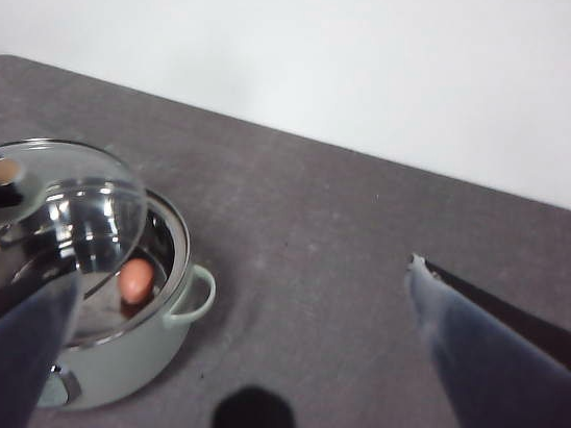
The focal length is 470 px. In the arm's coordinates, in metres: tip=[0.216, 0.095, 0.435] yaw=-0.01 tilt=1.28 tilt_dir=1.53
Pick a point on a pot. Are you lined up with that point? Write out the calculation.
Pot: at (129, 375)
Where the gripper would land if lowered vertically: below the picture
Gap right in the picture ≈ -0.070 m
Gap up in the picture ≈ 0.156 m
Picture right, in the arm's axes = (cos(yaw), sin(yaw)) = (cos(-0.01), sin(-0.01)) = (1.000, -0.010)
Picture up, in the arm's axes = (-sin(yaw), cos(yaw)) = (0.010, 1.000)
Move = gap right * picture right + gap up * picture up = -0.070 * (1.000, -0.010) + 0.156 * (0.010, 1.000) = (-0.068, 0.157) m
Target = tip + move = (0.216, 0.095) + (-0.068, 0.157) = (0.148, 0.252) m
Distance to move = sqrt((-0.068)^2 + 0.157^2) = 0.171 m
Lined up (within 0.02 m)? 0.171 >= 0.02, so no
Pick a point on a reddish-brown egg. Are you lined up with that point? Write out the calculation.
Reddish-brown egg: at (135, 281)
Where the gripper would land if lowered vertically: below the picture
Gap right in the picture ≈ -0.083 m
Gap up in the picture ≈ 0.257 m
Picture right, in the arm's axes = (cos(yaw), sin(yaw)) = (cos(-0.01), sin(-0.01)) = (1.000, -0.010)
Picture up, in the arm's axes = (-sin(yaw), cos(yaw)) = (0.010, 1.000)
Move = gap right * picture right + gap up * picture up = -0.083 * (1.000, -0.010) + 0.257 * (0.010, 1.000) = (-0.080, 0.258) m
Target = tip + move = (0.216, 0.095) + (-0.080, 0.258) = (0.136, 0.353) m
Distance to move = sqrt((-0.080)^2 + 0.258^2) = 0.270 m
Lined up (within 0.02 m)? 0.270 >= 0.02, so no
